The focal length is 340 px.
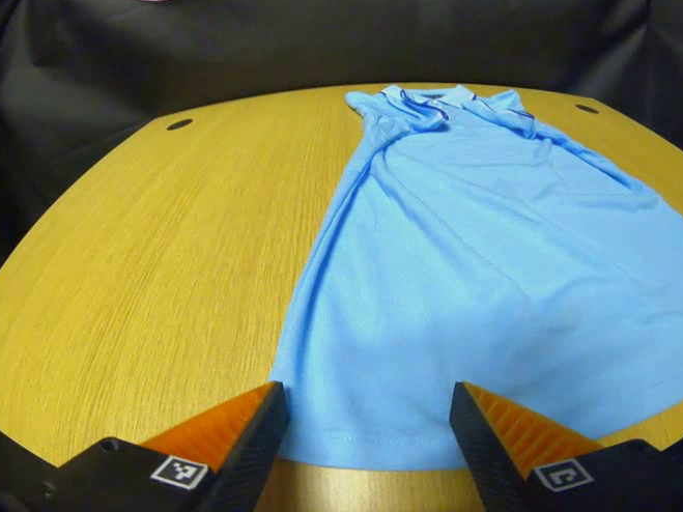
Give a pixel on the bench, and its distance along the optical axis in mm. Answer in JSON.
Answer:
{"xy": [124, 276], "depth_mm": 224}

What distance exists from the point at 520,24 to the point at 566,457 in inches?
31.72

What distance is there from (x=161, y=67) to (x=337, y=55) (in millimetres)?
389

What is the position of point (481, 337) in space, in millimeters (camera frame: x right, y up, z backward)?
(72, -48, -157)

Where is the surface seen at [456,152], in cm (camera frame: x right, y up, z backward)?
(11.4, 11.9, -30.5)

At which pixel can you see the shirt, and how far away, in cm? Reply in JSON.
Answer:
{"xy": [477, 266], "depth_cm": 19.0}

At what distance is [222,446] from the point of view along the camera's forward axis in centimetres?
8.9

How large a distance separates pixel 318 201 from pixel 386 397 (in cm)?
18.3

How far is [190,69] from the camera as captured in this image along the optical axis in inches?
21.69

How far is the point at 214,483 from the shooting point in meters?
0.07

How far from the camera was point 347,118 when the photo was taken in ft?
1.41

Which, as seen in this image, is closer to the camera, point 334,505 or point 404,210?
point 334,505

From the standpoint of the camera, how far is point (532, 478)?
0.06 m

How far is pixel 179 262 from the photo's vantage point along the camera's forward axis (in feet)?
0.75

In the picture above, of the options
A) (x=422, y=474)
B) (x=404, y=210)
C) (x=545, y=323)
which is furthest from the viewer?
(x=404, y=210)

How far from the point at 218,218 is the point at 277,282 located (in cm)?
10.5

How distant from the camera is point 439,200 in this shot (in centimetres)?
24.5

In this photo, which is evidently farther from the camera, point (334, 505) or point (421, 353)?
point (421, 353)

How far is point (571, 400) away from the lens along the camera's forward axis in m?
0.12
